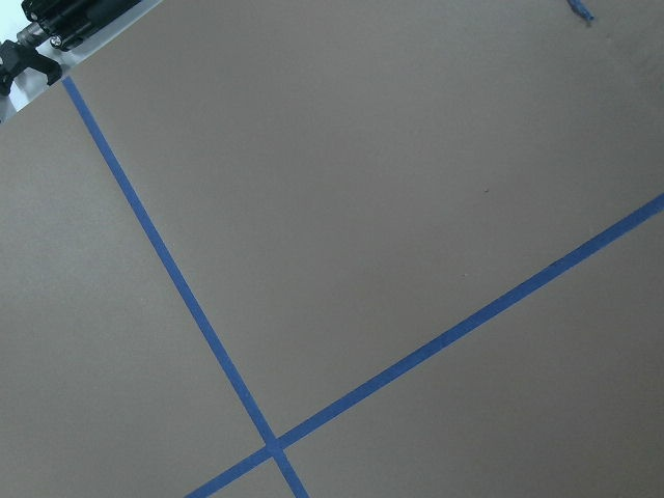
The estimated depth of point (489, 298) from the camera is 0.380 meters.
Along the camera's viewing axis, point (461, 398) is 0.377 meters out.
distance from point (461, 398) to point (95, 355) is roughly 0.320 meters
